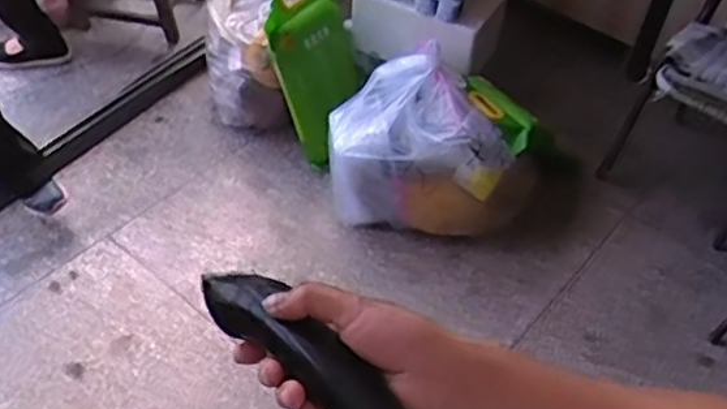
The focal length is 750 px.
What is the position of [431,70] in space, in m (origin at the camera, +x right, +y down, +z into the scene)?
(0.150, -0.291, 1.645)

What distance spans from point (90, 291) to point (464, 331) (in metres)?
0.829

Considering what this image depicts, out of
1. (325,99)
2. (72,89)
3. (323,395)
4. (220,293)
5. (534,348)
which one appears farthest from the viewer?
(72,89)

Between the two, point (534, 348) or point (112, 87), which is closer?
point (534, 348)

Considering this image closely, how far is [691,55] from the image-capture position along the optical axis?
1816mm

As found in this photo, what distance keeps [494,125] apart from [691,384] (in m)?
0.719

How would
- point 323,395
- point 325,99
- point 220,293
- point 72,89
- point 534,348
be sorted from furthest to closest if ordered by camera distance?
1. point 72,89
2. point 325,99
3. point 534,348
4. point 220,293
5. point 323,395

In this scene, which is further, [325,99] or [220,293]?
[325,99]

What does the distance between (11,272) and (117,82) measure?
2.191 ft

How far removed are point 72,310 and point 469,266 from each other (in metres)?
0.897

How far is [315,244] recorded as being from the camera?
5.843 feet

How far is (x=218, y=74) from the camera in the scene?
198.5 cm

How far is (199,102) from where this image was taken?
6.835 feet

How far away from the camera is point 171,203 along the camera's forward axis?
184.8 cm

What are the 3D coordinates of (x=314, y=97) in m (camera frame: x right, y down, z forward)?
(-0.122, -0.269, 1.889)

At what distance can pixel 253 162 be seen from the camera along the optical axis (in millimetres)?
1957

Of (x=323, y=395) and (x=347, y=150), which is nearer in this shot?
(x=323, y=395)

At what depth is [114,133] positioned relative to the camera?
1.951 meters

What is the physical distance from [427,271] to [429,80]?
1.464 ft

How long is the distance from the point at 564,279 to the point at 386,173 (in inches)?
19.72

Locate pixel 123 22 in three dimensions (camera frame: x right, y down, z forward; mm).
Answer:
(-714, -540, 2266)

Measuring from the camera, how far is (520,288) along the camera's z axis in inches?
68.63

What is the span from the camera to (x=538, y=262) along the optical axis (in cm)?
178.6
